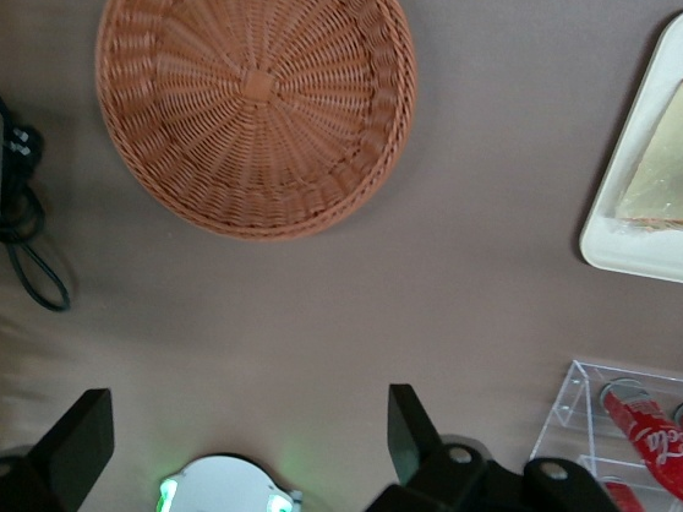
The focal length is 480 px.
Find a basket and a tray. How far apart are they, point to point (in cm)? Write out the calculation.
Basket: at (257, 67), depth: about 45.8 cm
Tray: at (671, 255), depth: about 50.9 cm
Gap across the image: about 47.7 cm
Depth gap = 50.9 - 45.8 = 5.1 cm
Total distance = sqrt(gap across the image^2 + depth gap^2) = sqrt(47.7^2 + 5.1^2) = 48.0 cm
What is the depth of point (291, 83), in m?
0.46
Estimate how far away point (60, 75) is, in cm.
48.8
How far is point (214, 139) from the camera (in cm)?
48.7
